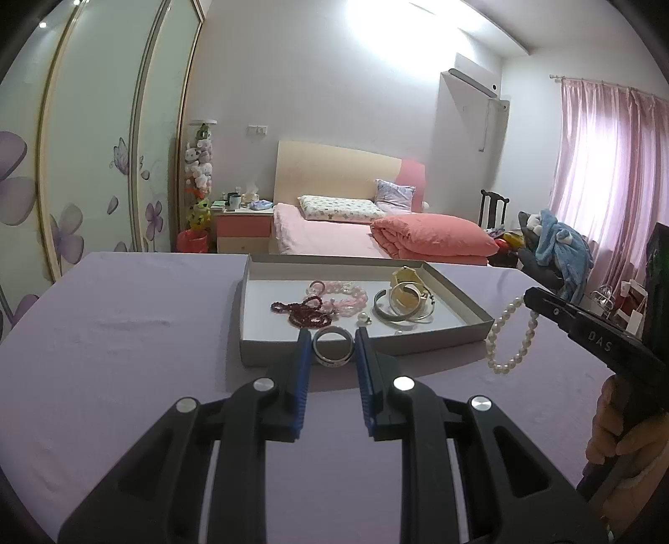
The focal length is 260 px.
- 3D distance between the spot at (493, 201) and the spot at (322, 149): 6.2 ft
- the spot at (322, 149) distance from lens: 6.8 ft
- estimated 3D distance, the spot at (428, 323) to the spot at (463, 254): 4.0 ft
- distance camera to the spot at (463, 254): 4.5 ft
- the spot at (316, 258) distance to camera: 1.4 ft
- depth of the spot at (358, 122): 6.8 ft
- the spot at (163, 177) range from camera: 5.0 ft
